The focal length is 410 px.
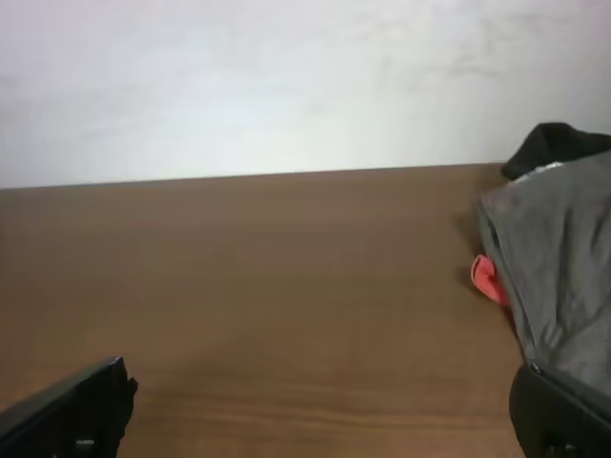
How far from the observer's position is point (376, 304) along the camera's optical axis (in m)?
0.368

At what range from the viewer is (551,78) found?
52.0 centimetres

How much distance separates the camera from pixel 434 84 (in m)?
0.546

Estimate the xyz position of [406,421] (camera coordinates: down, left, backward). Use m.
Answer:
(0.127, -0.067, -0.269)

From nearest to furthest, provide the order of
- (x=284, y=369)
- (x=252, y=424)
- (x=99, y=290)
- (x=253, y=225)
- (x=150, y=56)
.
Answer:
1. (x=252, y=424)
2. (x=284, y=369)
3. (x=99, y=290)
4. (x=253, y=225)
5. (x=150, y=56)

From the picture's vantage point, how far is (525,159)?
0.451 metres

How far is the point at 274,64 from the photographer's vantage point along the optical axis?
1.843 feet

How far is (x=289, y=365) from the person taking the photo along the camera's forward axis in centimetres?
32.2

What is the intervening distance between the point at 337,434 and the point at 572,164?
0.346 meters

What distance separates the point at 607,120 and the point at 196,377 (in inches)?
23.52

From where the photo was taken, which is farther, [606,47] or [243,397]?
[606,47]

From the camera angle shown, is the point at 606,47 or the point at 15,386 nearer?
the point at 15,386

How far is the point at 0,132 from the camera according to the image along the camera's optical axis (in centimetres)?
68.0

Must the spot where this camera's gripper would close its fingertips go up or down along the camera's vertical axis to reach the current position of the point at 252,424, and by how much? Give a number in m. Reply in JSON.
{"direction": "down", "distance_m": 0.099}

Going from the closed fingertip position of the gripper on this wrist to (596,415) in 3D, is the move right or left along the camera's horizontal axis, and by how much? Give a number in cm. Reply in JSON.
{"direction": "right", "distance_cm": 4.5}

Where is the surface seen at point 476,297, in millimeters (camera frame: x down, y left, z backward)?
(60, -152, -359)

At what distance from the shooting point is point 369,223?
48.8 cm

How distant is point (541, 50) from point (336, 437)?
1.682ft

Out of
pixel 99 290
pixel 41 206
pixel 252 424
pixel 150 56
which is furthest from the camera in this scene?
pixel 41 206

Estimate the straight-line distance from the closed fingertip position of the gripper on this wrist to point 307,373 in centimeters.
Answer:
23.2

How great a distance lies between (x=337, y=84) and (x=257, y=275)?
29.6 centimetres

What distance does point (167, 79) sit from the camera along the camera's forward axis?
594mm

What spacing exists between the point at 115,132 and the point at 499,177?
0.573 metres

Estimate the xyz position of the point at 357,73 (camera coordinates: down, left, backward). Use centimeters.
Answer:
(-21.0, -7.0, -55.2)

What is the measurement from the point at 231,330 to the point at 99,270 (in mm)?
204

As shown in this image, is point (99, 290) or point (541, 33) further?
point (541, 33)

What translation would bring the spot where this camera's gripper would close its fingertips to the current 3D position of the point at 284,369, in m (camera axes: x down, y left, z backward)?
(0.074, 0.019, -0.225)
